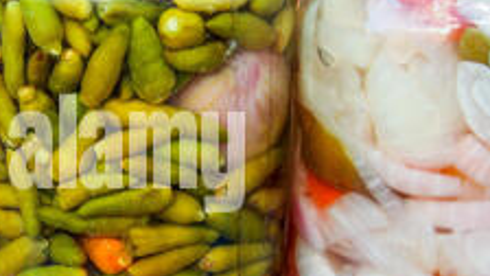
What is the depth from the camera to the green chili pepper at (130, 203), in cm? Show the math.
Edges: (78, 207), (173, 199)
Physical span across the line of sight ~ 2.4 cm
Span in the image = sqrt((173 - 78)**2 + (207 - 199)**2) = 95 px
Focal length ~ 1790 px
Distance from the camera = focal length * physical span / span in the image = 1790 * 2.4 / 95 = 45.2 cm
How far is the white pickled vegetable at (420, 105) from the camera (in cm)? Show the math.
Edges: (413, 42), (414, 166)
Physical span across the line of sight ~ 3.1 cm
Span in the image = sqrt((414 - 413)**2 + (166 - 42)**2) = 124 px
Distance from the camera = focal length * physical span / span in the image = 1790 * 3.1 / 124 = 44.8 cm
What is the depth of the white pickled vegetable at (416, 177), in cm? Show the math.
Edges: (361, 158), (463, 193)
Physical span across the line of sight ~ 2.7 cm
Span in the image = sqrt((463 - 361)**2 + (193 - 158)**2) = 108 px
Distance from the camera = focal length * physical span / span in the image = 1790 * 2.7 / 108 = 44.8 cm
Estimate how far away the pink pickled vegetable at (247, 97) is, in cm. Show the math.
Edges: (176, 102), (287, 102)
Physical span across the line of sight ~ 2.9 cm
Span in the image = 287 - 176 = 111 px
Distance from the camera = focal length * physical span / span in the image = 1790 * 2.9 / 111 = 46.8 cm
